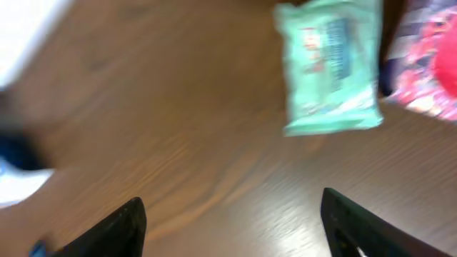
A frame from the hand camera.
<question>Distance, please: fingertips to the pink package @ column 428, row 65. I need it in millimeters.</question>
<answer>167 millimeters.</answer>
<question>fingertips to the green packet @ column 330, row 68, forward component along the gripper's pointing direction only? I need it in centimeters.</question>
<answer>13.6 centimeters.</answer>
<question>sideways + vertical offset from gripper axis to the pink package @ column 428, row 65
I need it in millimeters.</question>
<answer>Right: 135 millimeters, up: 45 millimeters.</answer>
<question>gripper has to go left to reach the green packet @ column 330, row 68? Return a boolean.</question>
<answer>False</answer>
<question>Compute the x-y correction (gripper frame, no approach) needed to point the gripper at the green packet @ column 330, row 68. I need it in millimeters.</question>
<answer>Right: 91 millimeters, up: 34 millimeters.</answer>
